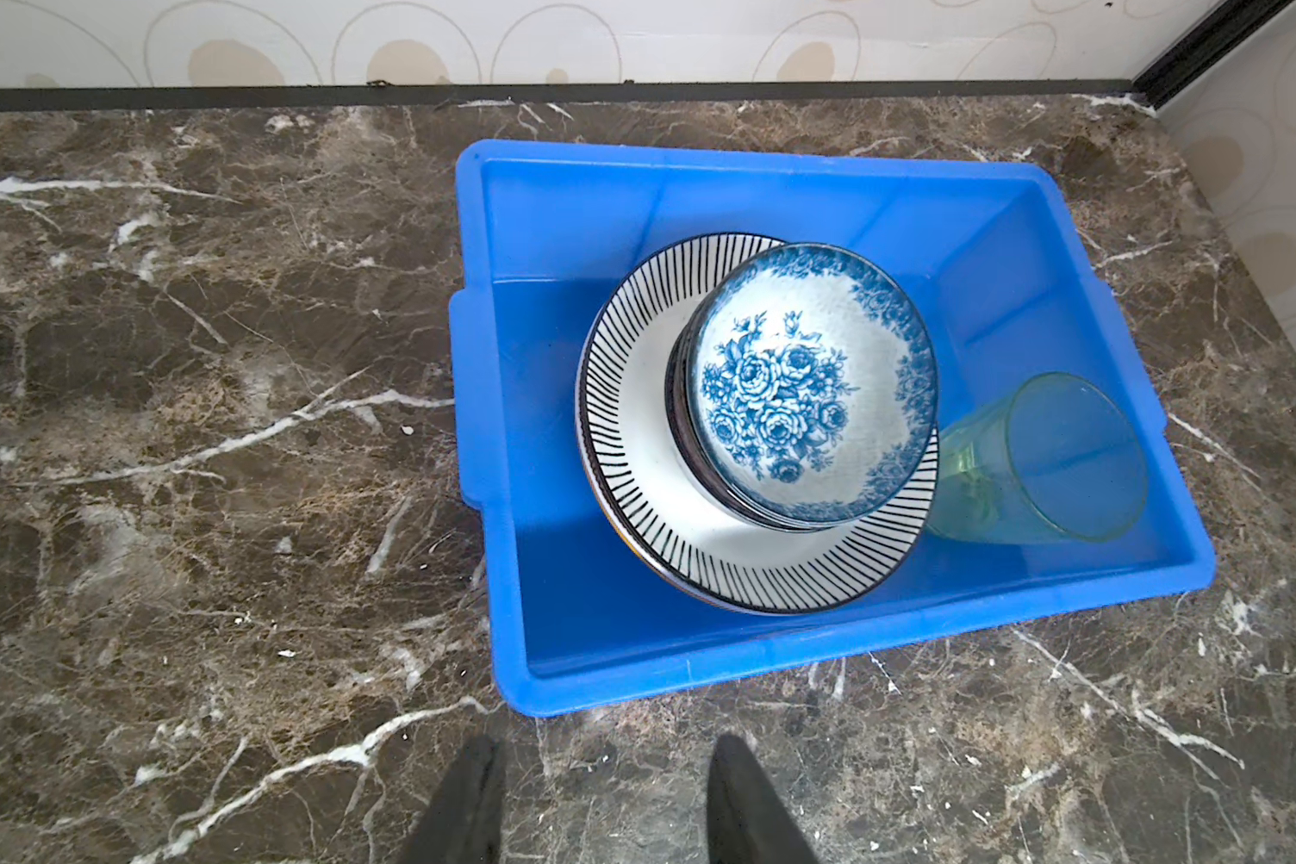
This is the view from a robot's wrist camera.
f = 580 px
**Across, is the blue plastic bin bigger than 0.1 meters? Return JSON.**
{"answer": true}

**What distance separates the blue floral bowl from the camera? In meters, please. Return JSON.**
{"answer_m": 0.300}

